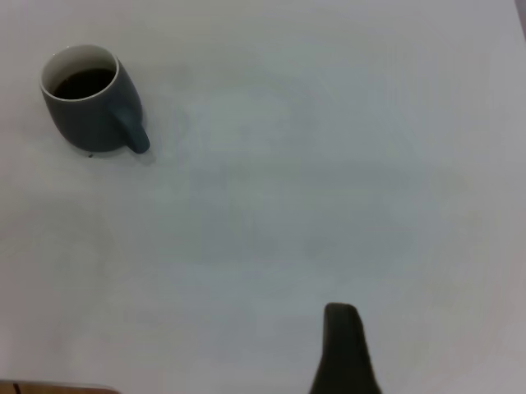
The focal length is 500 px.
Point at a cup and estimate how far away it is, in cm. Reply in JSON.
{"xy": [104, 119], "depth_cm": 51.7}
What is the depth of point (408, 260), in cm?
49.8
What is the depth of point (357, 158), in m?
0.558
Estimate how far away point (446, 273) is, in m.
0.492
